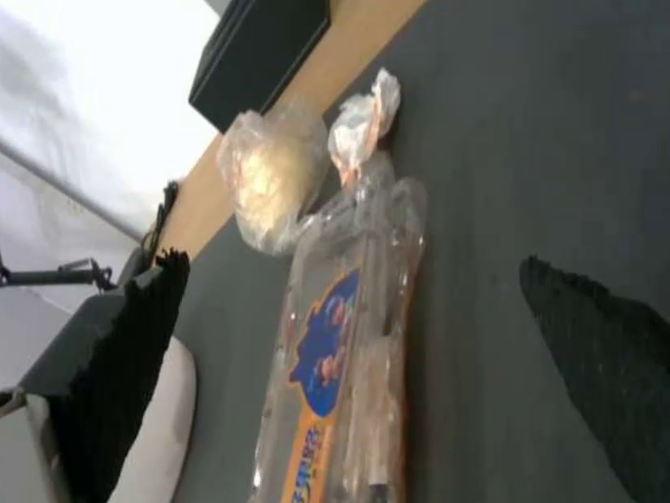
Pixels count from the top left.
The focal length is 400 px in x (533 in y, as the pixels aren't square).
Prompt: Let me know the depth of the point at column 489, row 338.
Response: 19 cm

Prompt: The point at column 232, row 226 nearer to the lens than the point at column 638, row 390?
Response: no

Prompt: Is the point at column 455, row 300 farther from the camera than the point at column 249, row 340?
Response: no

Prompt: Estimate the distance from the camera to the point at column 50, row 480.
Response: 6 cm

